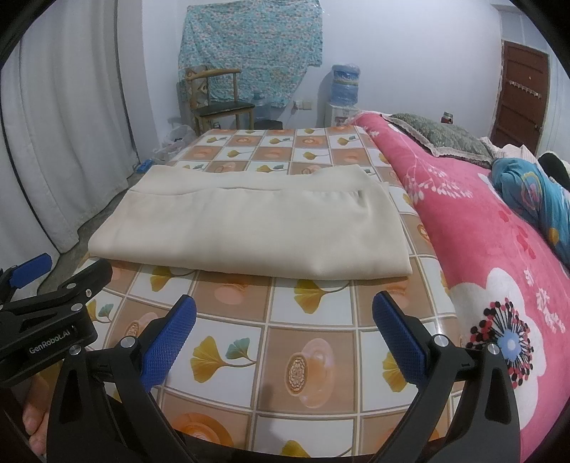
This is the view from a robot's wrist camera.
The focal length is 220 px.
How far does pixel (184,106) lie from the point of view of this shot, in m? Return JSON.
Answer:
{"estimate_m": 1.737}
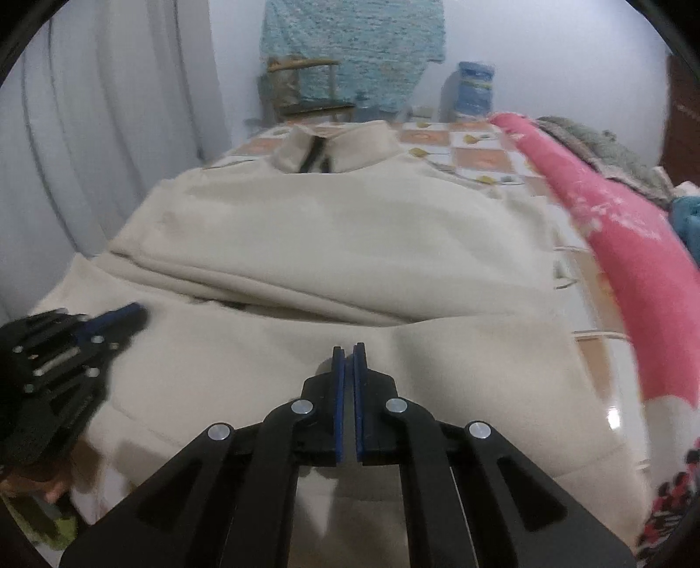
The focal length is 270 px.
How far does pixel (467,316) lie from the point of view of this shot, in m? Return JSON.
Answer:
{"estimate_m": 0.130}
